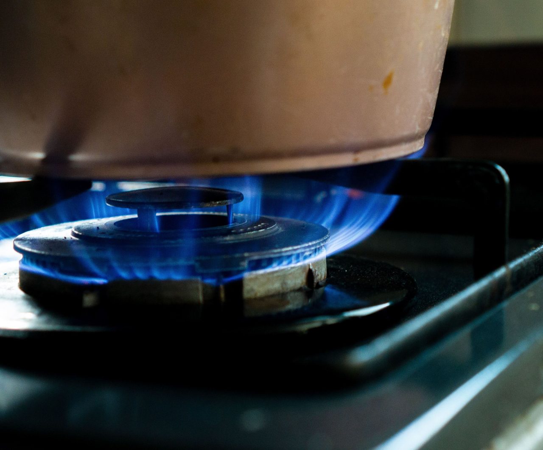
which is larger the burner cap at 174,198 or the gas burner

Comparing the burner cap at 174,198 with the gas burner by longest dimension, the larger is the gas burner.

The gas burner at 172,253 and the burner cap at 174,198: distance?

distance from the gas burner at 172,253 to the burner cap at 174,198 is roughly 2.9 cm

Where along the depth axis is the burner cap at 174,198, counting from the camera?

The distance between the lens and the burner cap at 174,198 is 33.7 cm.

